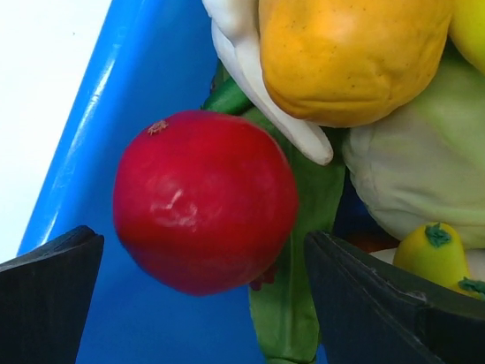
<question>Determine if the orange-yellow fruit at (352, 42) is positioned left of the end effector. Return a boolean.</question>
<answer>False</answer>
<question>distance left right from fingers to the pale green cabbage at (455, 171) (meters)?</question>
<answer>0.089 right</answer>
<question>what sideways move puts the gripper in line with the red round fruit at (205, 201) (meters)?</question>
<answer>0.002 right</answer>
<question>How far forward, along the gripper's axis, is the pale green cabbage at (455, 171) from the tips of the jaws (meters)? Digits only.</question>
<answer>0.007</answer>
<question>How far would the fingers have to move in a straight line to touch the green pod at (295, 313) (meters)? Digits only.</question>
<answer>0.066</answer>
